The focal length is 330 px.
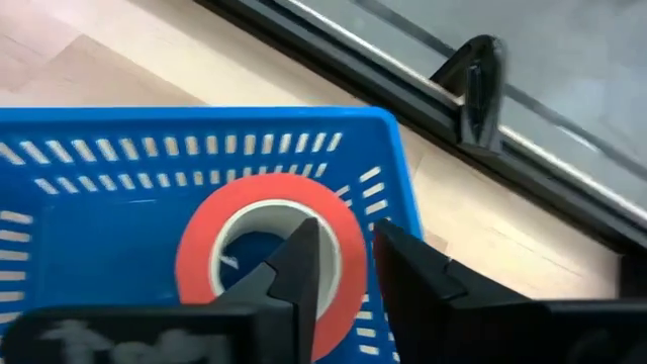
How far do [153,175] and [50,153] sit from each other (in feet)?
0.114

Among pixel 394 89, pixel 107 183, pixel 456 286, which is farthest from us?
pixel 394 89

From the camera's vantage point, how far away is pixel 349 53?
190mm

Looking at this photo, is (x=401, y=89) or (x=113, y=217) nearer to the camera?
(x=113, y=217)

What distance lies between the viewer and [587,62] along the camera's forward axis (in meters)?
0.785

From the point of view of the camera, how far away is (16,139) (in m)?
0.108

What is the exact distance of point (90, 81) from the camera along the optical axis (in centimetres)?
16.1

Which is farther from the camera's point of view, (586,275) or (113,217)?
(586,275)

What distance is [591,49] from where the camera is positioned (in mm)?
784

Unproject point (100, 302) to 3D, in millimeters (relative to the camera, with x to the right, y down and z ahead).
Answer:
(-91, 49, 133)

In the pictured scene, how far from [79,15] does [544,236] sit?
29.7 cm

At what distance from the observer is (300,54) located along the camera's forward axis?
19.3 centimetres

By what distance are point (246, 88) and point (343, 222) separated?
10.6cm

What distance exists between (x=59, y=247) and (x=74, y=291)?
0.020 metres

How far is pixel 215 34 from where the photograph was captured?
0.188m

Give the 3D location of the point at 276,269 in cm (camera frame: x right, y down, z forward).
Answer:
(-1.0, 1.9, 7.0)

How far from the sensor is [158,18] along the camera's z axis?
0.181 m
